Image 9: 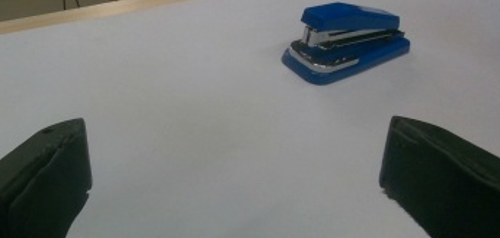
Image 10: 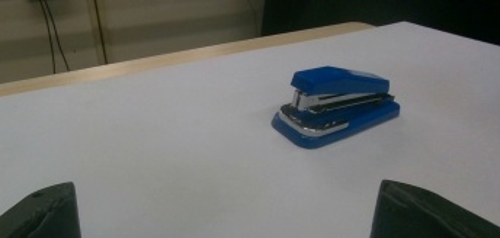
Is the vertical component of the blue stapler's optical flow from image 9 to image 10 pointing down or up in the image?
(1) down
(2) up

1

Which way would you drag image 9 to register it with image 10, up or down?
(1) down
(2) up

1

